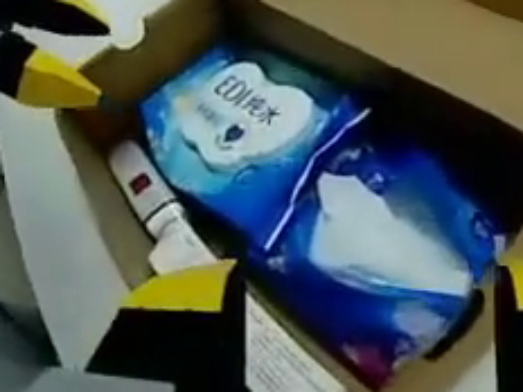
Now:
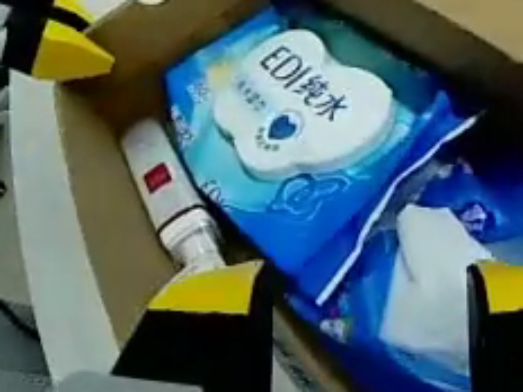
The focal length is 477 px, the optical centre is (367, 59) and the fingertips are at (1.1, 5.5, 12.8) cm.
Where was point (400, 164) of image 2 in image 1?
[317, 146]
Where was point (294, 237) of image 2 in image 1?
[245, 206]
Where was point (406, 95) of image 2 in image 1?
[323, 101]
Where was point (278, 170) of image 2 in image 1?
[232, 163]
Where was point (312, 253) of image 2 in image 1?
[259, 216]
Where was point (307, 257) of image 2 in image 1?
[256, 219]
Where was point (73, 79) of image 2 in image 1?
[64, 108]
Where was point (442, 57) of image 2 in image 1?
[347, 72]
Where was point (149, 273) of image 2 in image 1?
[141, 246]
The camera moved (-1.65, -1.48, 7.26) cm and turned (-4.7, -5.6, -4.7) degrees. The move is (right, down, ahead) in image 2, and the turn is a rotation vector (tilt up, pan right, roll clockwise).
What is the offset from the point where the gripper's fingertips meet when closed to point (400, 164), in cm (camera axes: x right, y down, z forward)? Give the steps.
Same point in image 1: (317, 146)
Lens distortion: small
With the camera's turn undone = (317, 146) rotated by (4.7, 5.6, 4.7) degrees = (359, 103)
Parallax in y = 103 - 164 = -61 px
Pixels from centre = 103 - 59 = 44 px
Depth = (focal length * move down - pixels from centre * move ahead) / parallax = (477 * (-1.48) - 44 * 7.26) / (-61) = (-705.96 - 319.44) / (-61) = -1025.4 / (-61) = 16.8 cm
Right of the camera = (x - centre x) * depth / focal length = (400 - 367) * 16.8 / 477 = 1.2 cm
Down from the camera = (y - centre y) * depth / focal length = (164 - 59) * 16.8 / 477 = 3.7 cm
From the fingertips = (right, down, depth) - fingertips = (1.2, 3.7, 16.8) - (1.1, 5.5, 12.8) = (0.1, -1.8, 4.0) cm
Would the fingertips close on that exact spot? no
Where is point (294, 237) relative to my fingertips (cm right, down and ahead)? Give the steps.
Same point in image 1: (245, 206)
Lens distortion: noticeable, but triangulation still works here
With the camera's turn undone = (245, 206) rotated by (4.7, 5.6, 4.7) degrees = (286, 153)
Parallax in y = 153 - 237 = -84 px
Pixels from centre = 153 - 59 = 94 px
Depth = (focal length * move down - pixels from centre * move ahead) / parallax = (477 * (-1.48) - 94 * 7.26) / (-84) = (-705.96 - 682.44) / (-84) = -1388.4 / (-84) = 16.5 cm
Right of the camera: about -2.7 cm
Down from the camera: about 6.6 cm
From the fingertips = (right, down, depth) - fingertips = (-2.7, 6.6, 16.5) - (1.1, 5.5, 12.8) = (-3.8, 1.1, 3.7) cm
Would the fingertips close on that exact spot? no
